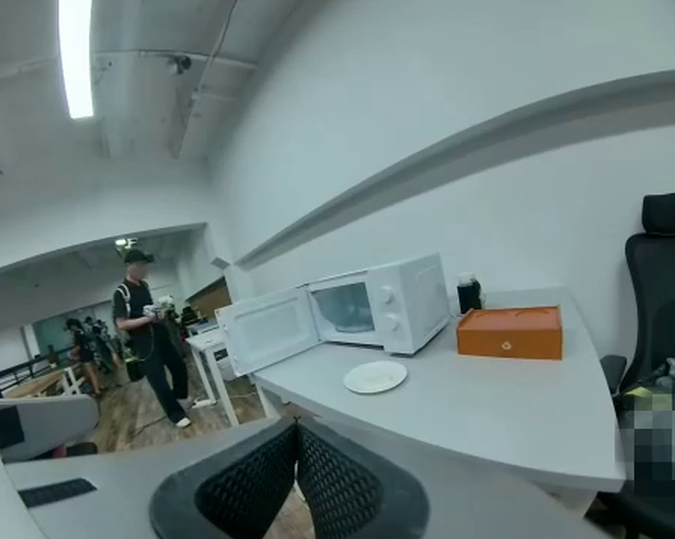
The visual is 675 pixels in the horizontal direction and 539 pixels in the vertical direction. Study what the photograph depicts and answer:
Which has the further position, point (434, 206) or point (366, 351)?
point (434, 206)

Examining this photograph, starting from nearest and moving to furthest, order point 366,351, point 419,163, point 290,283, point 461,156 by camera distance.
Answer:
point 366,351 → point 461,156 → point 419,163 → point 290,283

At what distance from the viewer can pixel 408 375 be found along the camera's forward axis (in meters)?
0.502

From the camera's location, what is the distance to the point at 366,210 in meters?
1.502

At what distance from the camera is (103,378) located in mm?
2866

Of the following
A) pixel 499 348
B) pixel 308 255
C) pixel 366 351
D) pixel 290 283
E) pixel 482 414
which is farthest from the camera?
pixel 290 283

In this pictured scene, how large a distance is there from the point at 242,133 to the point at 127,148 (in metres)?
1.678

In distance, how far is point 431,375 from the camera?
47.7 centimetres

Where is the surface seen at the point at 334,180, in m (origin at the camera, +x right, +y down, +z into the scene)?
(-0.010, -0.568, 1.439)

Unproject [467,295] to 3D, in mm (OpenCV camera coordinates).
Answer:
(491, 86, 822)

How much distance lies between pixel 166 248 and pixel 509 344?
20.555ft

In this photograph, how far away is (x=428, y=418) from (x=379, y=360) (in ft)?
0.953

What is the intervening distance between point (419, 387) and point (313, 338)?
51.4 centimetres

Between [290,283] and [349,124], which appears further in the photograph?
[290,283]

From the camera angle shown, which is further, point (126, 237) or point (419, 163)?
point (126, 237)

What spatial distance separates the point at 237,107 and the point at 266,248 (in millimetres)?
1580

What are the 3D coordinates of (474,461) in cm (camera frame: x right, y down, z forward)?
(19.9, 24.8, 22.9)

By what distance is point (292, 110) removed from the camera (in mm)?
1559

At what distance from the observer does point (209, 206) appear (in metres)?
2.852

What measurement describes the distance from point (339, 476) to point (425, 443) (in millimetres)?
312

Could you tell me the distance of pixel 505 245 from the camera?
0.985 metres

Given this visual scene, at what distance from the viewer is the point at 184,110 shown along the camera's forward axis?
1937mm

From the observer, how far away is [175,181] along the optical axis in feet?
8.383
